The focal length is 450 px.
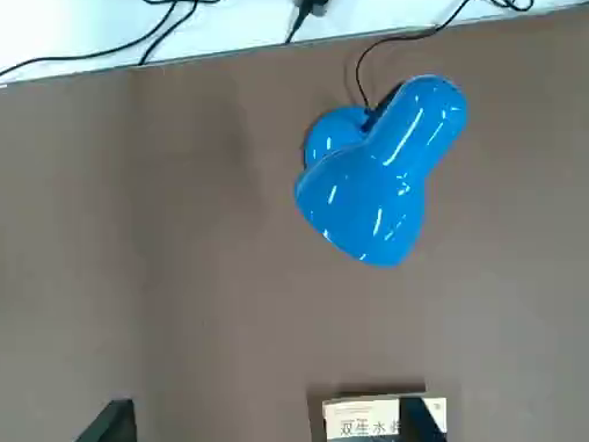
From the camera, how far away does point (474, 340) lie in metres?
0.630

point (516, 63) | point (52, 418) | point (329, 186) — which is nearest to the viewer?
point (329, 186)

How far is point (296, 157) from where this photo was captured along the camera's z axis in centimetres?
65.4

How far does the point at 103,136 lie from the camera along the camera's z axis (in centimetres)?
65.6

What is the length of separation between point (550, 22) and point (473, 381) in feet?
1.764

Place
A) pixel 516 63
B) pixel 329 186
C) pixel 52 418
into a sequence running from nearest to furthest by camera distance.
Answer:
pixel 329 186 → pixel 52 418 → pixel 516 63

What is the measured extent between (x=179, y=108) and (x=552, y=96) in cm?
54.6

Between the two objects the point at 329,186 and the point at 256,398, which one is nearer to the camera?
the point at 329,186

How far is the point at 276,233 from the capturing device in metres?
0.644

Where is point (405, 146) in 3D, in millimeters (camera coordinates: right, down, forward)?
(78, -52, 319)

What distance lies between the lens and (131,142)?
0.655 meters

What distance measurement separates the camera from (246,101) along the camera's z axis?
0.661 m

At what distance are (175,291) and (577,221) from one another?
58.9cm

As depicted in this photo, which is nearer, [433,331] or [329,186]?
[329,186]

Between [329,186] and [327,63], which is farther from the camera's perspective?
[327,63]

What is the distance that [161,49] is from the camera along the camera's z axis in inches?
26.32

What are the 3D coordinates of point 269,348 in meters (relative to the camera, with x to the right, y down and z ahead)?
(-0.035, 0.181, 0.628)

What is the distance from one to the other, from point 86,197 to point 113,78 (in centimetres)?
17.9

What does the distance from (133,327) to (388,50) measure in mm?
545

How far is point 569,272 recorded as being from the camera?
2.097ft

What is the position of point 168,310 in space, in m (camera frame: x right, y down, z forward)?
(-0.179, 0.127, 0.633)

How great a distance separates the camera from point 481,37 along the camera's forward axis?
0.671 meters

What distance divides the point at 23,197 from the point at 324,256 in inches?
17.36
